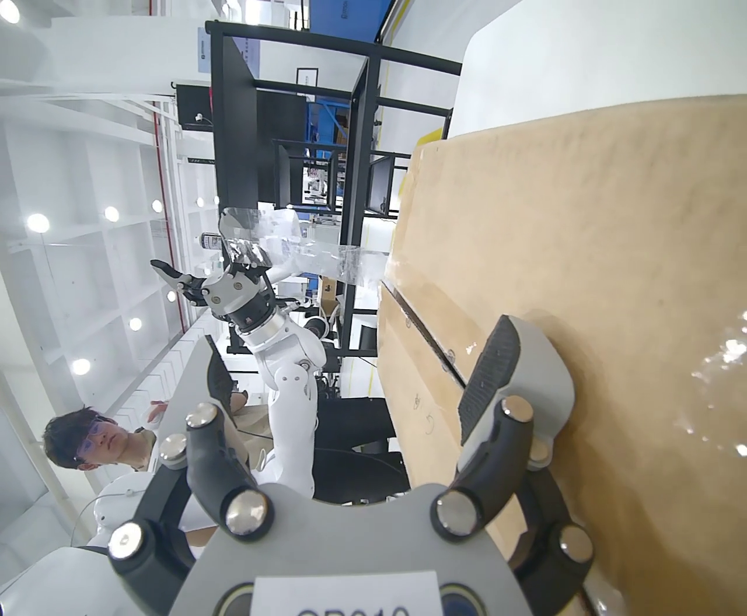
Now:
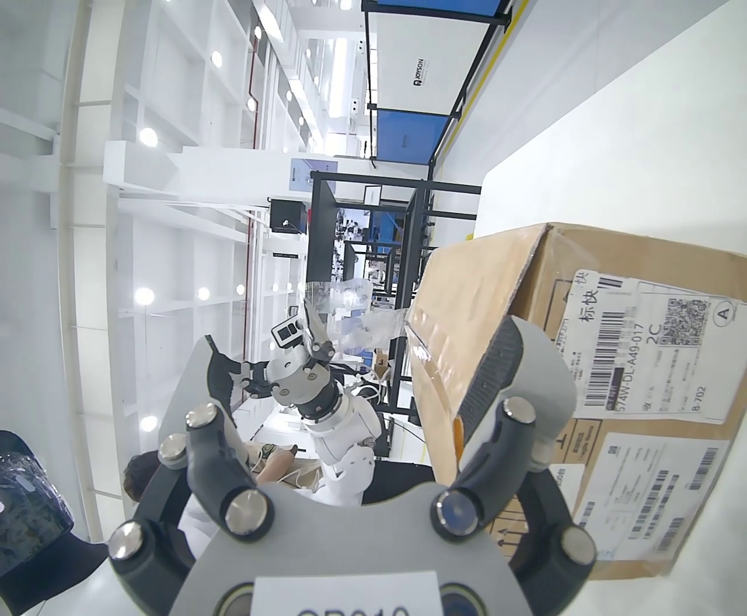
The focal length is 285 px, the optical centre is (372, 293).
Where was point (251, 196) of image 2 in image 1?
[149, 82]
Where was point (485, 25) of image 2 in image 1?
out of view
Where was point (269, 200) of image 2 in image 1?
[174, 86]
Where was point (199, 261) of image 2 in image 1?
[97, 173]
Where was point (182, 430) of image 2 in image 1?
on the gripper
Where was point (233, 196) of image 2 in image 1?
[125, 83]
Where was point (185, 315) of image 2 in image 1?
[93, 241]
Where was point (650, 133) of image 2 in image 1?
out of view
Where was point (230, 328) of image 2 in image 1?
[153, 253]
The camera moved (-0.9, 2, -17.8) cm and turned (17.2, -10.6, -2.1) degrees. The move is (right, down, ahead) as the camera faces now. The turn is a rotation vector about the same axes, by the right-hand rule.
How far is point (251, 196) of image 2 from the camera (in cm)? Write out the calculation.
Match in image 1: (149, 82)
Lens distortion: too large to triangulate
Depth by eye ≈ 358.2 cm
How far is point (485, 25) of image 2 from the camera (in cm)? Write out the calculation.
Match in image 1: out of view, so can't triangulate
Depth by eye ≈ 223.1 cm
